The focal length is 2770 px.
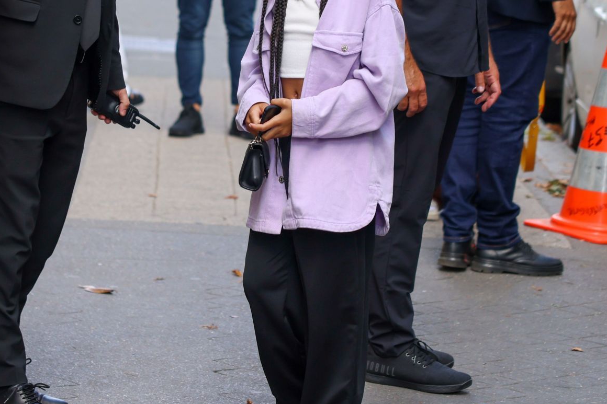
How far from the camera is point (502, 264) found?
12.3m

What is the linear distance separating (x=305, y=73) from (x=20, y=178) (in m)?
0.95

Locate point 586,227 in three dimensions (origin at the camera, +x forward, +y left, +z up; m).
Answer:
(13.79, -1.41, -0.13)

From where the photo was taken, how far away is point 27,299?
1090 cm

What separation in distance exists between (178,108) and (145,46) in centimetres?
533

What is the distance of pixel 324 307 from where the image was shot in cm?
763

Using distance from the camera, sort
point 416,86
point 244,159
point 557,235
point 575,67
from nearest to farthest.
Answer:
point 244,159 < point 416,86 < point 557,235 < point 575,67

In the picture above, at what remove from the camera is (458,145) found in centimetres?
1210

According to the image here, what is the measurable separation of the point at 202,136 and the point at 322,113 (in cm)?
1050

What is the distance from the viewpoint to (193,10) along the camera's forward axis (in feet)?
58.2

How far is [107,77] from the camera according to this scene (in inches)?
331

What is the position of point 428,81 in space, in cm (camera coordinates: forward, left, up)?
(945, -43, 41)

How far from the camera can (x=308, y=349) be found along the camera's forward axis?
25.2 ft

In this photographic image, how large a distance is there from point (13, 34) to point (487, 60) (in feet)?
8.43

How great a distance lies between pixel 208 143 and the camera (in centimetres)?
1745

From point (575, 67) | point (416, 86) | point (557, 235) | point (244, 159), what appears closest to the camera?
point (244, 159)

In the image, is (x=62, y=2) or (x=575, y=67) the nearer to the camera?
(x=62, y=2)

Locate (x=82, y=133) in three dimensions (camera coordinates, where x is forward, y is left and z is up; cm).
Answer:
(845, 67, 21)

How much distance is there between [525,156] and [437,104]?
6.90 m

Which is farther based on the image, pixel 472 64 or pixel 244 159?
pixel 472 64

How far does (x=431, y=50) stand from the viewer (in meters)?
9.47

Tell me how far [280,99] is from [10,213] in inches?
40.4

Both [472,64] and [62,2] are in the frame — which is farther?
[472,64]
